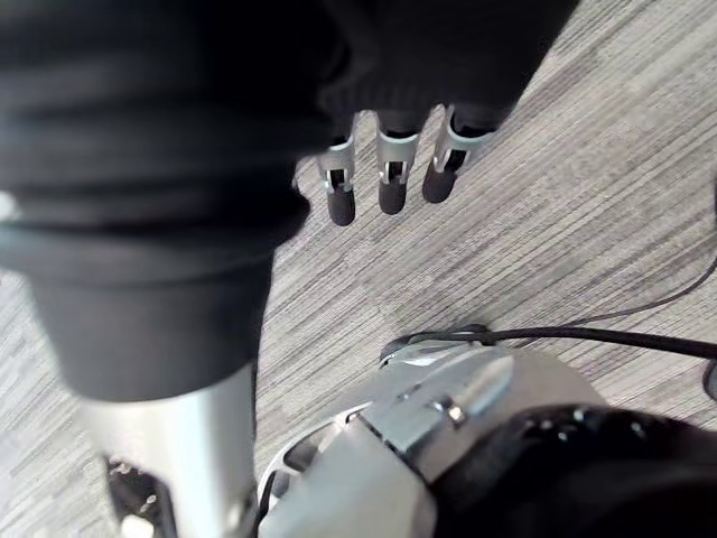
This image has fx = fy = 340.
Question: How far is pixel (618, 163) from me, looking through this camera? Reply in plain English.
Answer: Pixel (618, 163) sits about 0.519 m away.

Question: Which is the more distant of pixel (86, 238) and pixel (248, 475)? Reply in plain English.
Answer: Pixel (248, 475) is more distant.

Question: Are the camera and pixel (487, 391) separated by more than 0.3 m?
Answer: no

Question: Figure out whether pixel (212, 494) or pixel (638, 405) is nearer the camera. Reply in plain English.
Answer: Going with pixel (212, 494).

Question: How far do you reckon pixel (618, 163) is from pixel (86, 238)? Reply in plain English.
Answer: Close to 0.676 m.

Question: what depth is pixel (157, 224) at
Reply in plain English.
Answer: That's 0.044 m.

